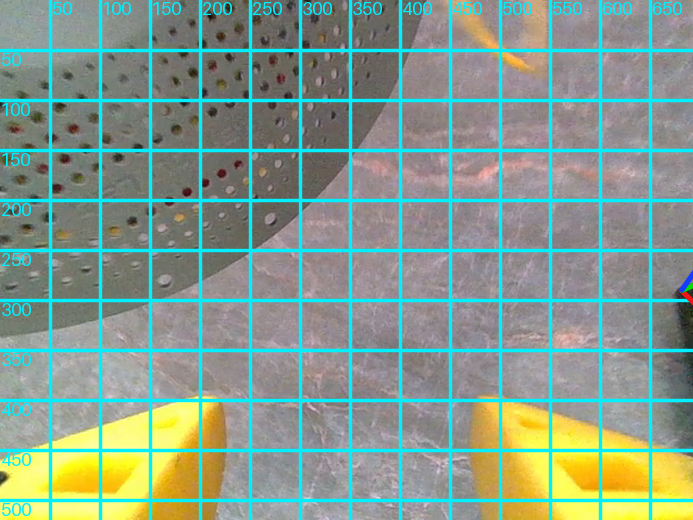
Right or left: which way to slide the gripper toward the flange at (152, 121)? Left.
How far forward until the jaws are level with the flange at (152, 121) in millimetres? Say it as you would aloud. Twenty-eight millimetres.
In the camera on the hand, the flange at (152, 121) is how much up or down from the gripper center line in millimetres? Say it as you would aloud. Up fifty millimetres.
